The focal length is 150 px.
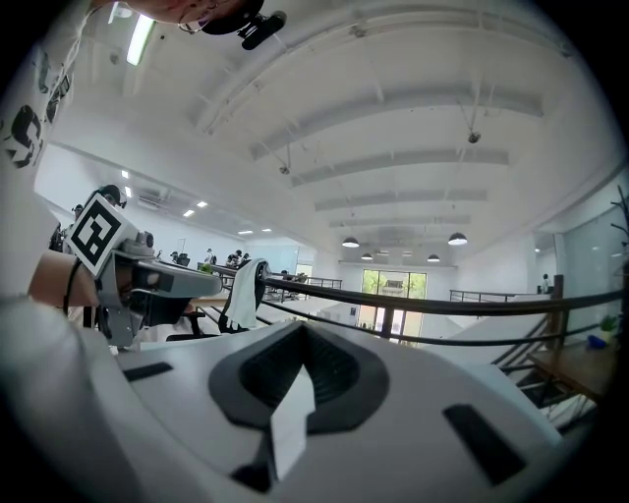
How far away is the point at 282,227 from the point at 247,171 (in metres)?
1.823

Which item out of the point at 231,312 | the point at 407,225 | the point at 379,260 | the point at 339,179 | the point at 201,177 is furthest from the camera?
the point at 379,260

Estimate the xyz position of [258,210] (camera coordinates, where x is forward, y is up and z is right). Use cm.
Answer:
(374.2, 105.6, -128.8)

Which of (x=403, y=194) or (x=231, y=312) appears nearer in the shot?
(x=231, y=312)

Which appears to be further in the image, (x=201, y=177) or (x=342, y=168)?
(x=342, y=168)

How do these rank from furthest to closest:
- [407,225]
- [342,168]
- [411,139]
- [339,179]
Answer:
[407,225], [339,179], [342,168], [411,139]

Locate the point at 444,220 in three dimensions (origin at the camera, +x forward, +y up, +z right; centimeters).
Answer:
(392.8, 102.0, 460.7)

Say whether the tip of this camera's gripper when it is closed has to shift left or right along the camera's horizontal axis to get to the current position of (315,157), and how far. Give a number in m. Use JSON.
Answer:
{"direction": "right", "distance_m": 0.192}

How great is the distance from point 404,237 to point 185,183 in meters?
7.073

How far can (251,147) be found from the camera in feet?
9.024

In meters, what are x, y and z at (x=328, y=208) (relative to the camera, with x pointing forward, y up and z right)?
(4.987, 1.450, 0.714)

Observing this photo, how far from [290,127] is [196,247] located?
16.510 feet

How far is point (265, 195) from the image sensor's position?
3.841 meters

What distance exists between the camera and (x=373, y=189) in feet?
12.874

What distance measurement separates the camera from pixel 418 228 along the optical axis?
4722 mm

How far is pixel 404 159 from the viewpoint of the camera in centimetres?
262.9

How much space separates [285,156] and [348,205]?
8.325ft

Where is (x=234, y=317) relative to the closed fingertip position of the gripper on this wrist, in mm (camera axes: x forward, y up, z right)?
(822, -416, -506)

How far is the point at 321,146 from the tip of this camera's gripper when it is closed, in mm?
3538

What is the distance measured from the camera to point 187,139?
6.886 feet

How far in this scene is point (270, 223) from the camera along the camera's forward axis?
159.07 inches

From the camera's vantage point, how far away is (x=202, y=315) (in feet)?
3.491

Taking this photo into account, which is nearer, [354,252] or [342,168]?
[342,168]

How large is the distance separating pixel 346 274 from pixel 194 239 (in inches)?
247.18

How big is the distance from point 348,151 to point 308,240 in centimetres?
309.1

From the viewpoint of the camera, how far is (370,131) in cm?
223.1

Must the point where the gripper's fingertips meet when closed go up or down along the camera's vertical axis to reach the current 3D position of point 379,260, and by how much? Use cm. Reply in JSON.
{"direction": "down", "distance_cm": 37.2}
